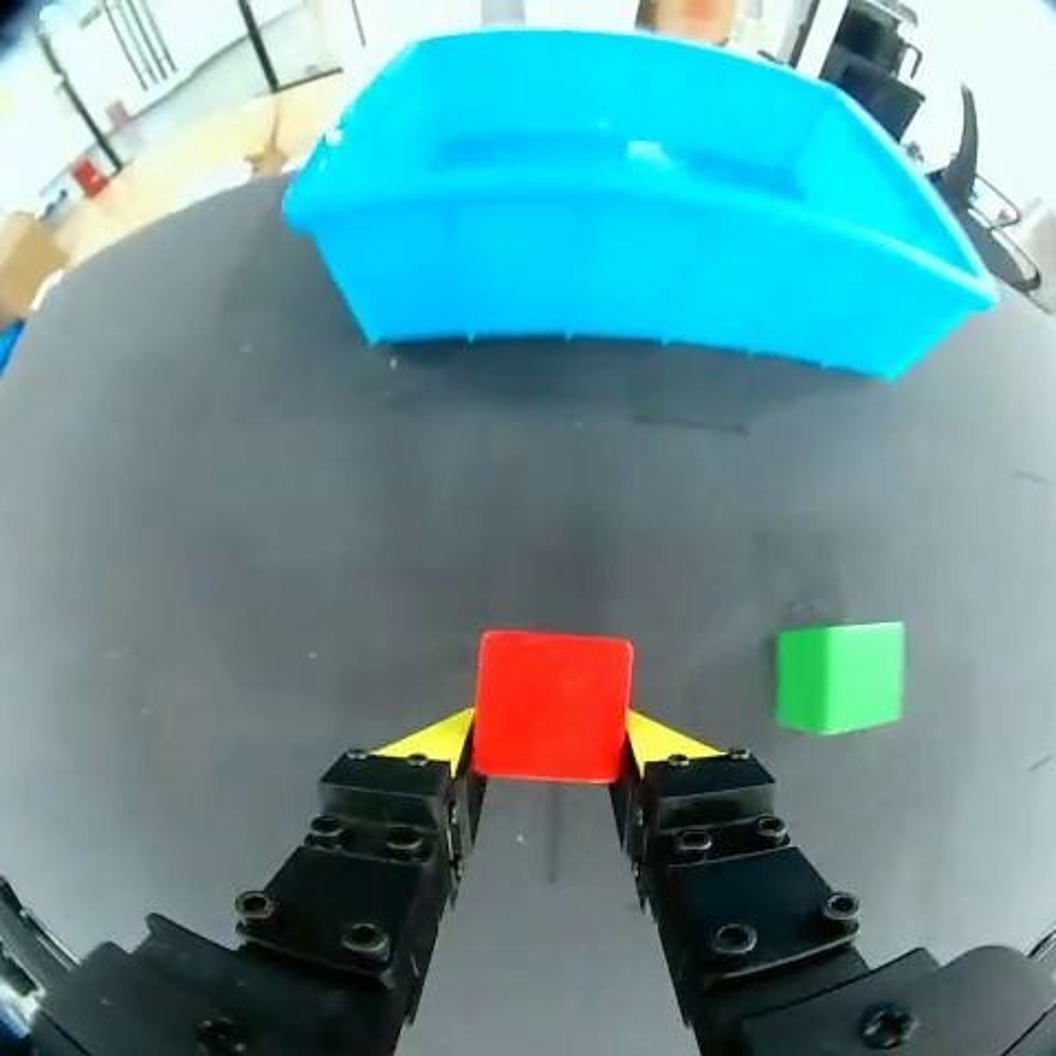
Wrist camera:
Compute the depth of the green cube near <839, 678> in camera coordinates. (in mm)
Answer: 103 millimetres
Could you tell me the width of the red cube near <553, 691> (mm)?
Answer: 32 millimetres
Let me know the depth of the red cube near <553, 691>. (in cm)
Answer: 9.3 centimetres
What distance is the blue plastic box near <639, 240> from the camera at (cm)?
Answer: 10.5 centimetres
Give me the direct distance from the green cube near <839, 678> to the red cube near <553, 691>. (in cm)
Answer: 7.8 centimetres
